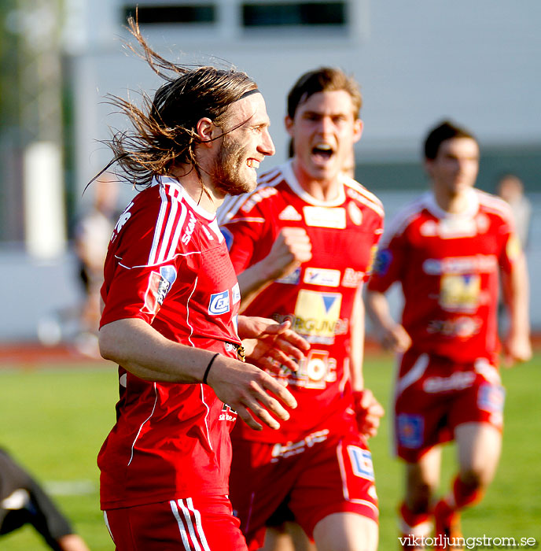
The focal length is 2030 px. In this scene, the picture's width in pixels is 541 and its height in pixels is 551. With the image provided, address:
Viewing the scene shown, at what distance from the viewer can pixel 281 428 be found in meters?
8.55

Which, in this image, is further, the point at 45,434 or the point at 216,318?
the point at 45,434

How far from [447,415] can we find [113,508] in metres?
5.95

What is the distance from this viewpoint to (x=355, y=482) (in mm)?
8219

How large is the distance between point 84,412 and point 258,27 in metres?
18.0

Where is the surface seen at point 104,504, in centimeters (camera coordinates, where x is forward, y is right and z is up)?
(612, -50, -69)

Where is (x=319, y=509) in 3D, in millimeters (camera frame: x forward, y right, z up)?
(8172, 198, -940)

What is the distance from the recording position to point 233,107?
6.31 meters

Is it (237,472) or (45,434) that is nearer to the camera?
(237,472)

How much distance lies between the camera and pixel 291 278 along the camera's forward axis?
859cm

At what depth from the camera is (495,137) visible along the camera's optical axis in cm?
3878

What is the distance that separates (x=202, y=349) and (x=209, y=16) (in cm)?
3405

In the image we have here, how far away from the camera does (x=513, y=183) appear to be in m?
30.5

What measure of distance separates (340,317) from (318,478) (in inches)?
29.2

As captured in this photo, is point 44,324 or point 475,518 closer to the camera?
point 475,518

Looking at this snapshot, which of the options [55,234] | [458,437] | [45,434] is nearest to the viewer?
[458,437]

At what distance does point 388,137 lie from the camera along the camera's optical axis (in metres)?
38.5

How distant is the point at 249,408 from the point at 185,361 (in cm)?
24

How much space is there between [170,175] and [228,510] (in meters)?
1.05

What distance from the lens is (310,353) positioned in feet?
28.1

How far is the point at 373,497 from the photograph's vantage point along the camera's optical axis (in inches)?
324

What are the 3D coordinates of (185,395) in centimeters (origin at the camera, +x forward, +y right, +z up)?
(605, -25, -36)

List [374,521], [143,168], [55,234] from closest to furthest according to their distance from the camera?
[143,168]
[374,521]
[55,234]
